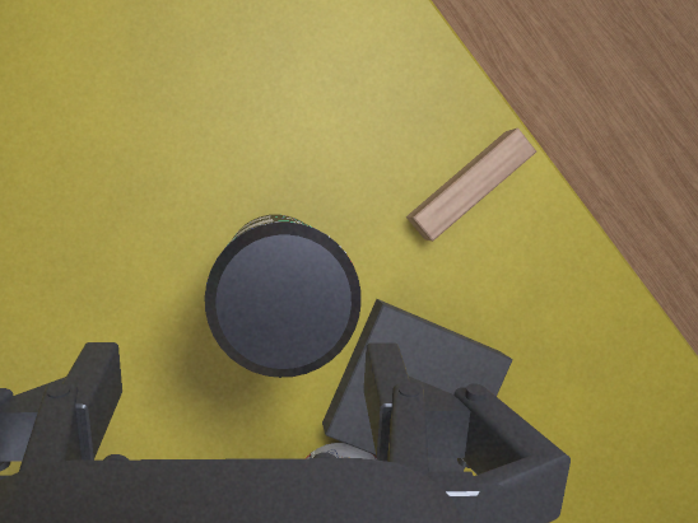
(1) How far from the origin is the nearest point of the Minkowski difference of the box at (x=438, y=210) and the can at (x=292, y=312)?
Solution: 49mm.
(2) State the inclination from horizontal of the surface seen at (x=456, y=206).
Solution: 0°.
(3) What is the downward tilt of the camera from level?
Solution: 81°.
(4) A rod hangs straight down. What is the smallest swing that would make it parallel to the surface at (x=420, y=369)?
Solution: 90°.
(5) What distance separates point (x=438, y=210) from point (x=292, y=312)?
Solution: 145mm.
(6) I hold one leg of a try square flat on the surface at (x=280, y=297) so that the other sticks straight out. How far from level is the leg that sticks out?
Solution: 90°.
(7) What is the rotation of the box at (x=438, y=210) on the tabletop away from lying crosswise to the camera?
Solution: 40°.
